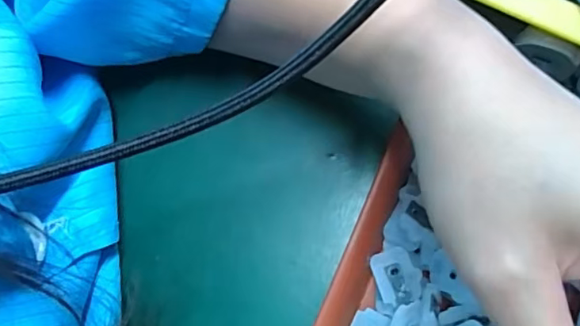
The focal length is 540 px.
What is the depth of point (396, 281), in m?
0.210
